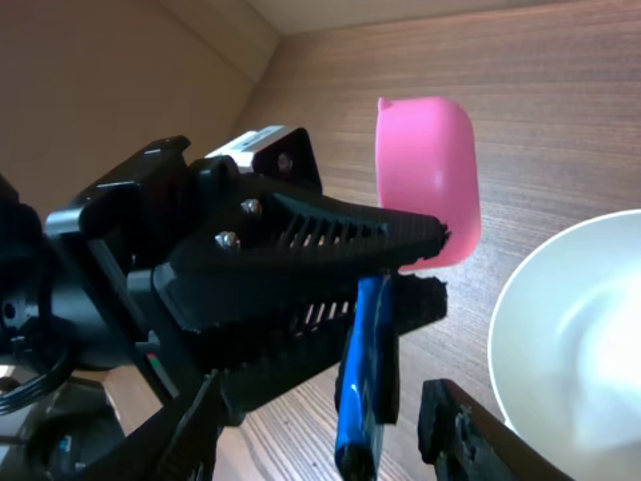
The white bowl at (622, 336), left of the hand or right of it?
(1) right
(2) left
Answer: 1
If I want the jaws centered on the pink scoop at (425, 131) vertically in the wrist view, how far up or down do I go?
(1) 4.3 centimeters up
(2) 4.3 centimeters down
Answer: 1
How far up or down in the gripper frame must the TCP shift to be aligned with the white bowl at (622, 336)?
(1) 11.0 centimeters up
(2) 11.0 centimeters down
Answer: 2
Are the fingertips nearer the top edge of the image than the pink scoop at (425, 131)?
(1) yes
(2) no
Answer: 2
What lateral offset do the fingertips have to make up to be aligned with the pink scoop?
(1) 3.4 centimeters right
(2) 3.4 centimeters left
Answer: 1
